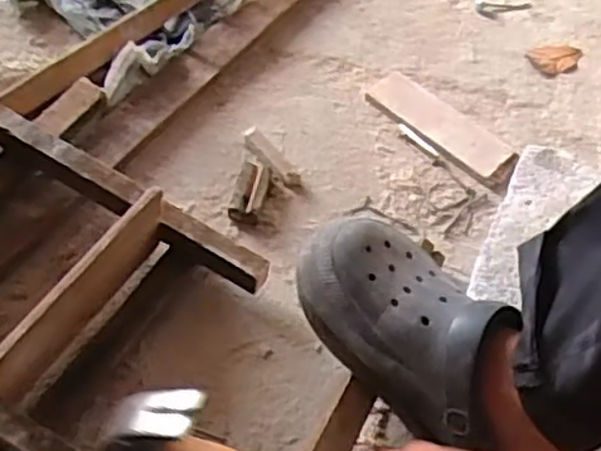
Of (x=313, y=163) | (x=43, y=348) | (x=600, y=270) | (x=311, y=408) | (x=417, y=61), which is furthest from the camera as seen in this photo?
(x=417, y=61)

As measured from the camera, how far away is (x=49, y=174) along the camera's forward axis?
73.1 cm

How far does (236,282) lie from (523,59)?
477 millimetres

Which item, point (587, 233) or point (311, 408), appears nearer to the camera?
point (587, 233)

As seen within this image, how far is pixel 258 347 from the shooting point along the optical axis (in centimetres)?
68.7

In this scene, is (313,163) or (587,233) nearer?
(587,233)

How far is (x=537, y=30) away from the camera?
3.200ft

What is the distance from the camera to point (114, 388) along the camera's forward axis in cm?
64.7

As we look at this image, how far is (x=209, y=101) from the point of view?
0.859 m

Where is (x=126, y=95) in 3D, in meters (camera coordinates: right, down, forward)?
(-0.185, -0.139, 0.827)

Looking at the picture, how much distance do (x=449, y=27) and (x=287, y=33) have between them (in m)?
0.209

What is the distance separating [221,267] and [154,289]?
63 mm

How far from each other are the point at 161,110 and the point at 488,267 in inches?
14.68

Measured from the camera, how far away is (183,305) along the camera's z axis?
69.6cm

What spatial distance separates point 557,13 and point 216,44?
0.447m

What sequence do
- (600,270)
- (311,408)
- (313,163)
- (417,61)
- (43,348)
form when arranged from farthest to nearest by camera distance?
(417,61), (313,163), (311,408), (43,348), (600,270)

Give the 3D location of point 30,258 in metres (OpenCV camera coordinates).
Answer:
(-0.249, 0.031, 0.719)

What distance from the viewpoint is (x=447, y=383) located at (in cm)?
56.1

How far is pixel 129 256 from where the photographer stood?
0.639m

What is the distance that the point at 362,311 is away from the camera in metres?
0.580

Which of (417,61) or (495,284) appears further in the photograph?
(417,61)

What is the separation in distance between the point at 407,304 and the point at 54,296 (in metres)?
0.265

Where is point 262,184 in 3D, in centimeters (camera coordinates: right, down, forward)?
(-3.8, -4.2, 78.3)
